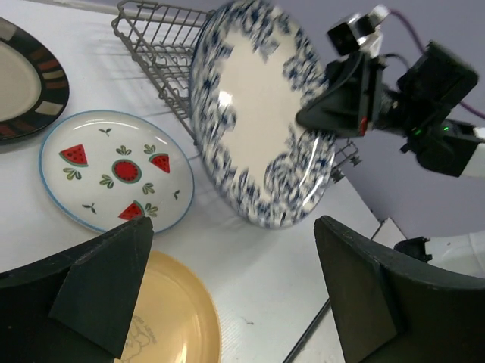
Input: If a spotlight crossed the photo starting at the right edge, would it light the fruit plate at (111,169) before or after lighting the centre?
Output: After.
Input: Would the fruit plate at (111,169) be in the half of this photo touching the neighbouring image if the neighbour went on the right?
Output: No.
